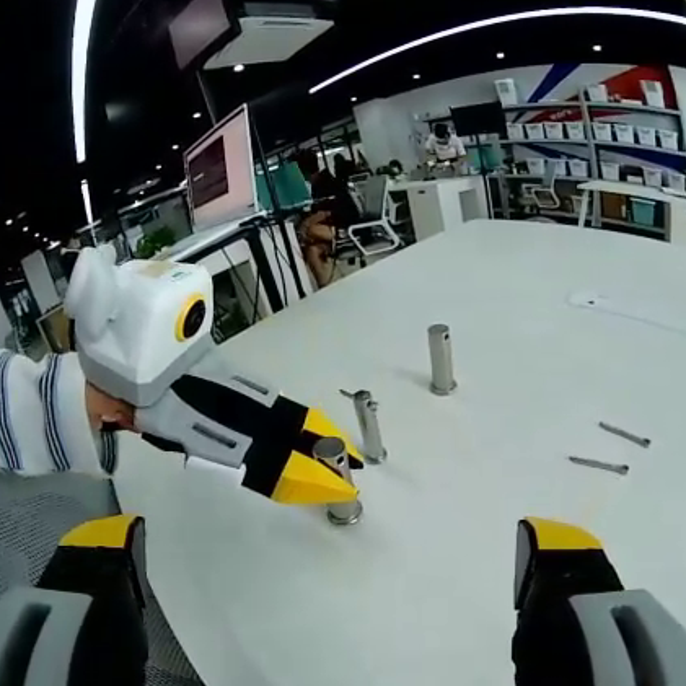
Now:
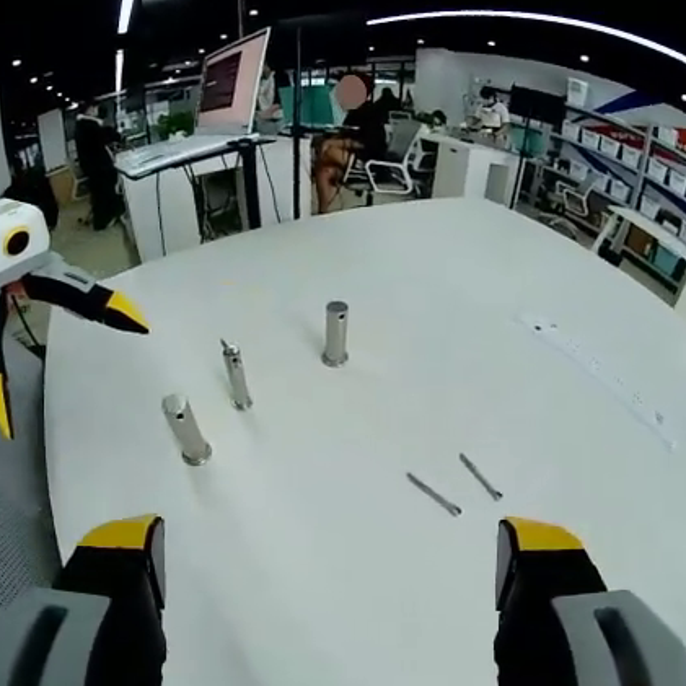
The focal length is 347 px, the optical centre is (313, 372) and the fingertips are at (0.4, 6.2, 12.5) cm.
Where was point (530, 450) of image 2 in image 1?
[646, 397]
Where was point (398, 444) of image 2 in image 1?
[540, 435]
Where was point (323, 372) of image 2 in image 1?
[438, 402]
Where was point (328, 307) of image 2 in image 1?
[430, 331]
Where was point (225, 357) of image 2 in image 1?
[357, 405]
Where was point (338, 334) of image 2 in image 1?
[444, 357]
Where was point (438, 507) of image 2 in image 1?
[607, 473]
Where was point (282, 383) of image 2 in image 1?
[407, 424]
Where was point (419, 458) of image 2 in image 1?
[566, 439]
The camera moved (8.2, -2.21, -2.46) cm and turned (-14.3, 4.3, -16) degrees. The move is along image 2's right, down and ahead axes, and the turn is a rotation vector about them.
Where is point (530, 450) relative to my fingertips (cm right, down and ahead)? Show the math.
In image 1: (646, 397)
Lens distortion: too large to triangulate
Estimated depth ≈ 26.6 cm
Right of the camera ≈ 19.7 cm
Down from the camera ≈ 7.1 cm
Offset = (right, down, depth) - fingertips = (19.7, 7.1, 26.6) - (0.4, 6.2, 12.5) = (19.3, 0.9, 14.1) cm
Would closing now pinch that exact spot? no
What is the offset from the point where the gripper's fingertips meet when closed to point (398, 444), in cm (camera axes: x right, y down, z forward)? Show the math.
In image 1: (540, 435)
Lens distortion: too large to triangulate
Estimated depth ≈ 27.6 cm
Right of the camera ≈ 7.0 cm
Down from the camera ≈ 5.9 cm
Offset = (right, down, depth) - fingertips = (7.0, 5.9, 27.6) - (0.4, 6.2, 12.5) = (6.6, -0.3, 15.1) cm
Would closing now pinch that exact spot? no
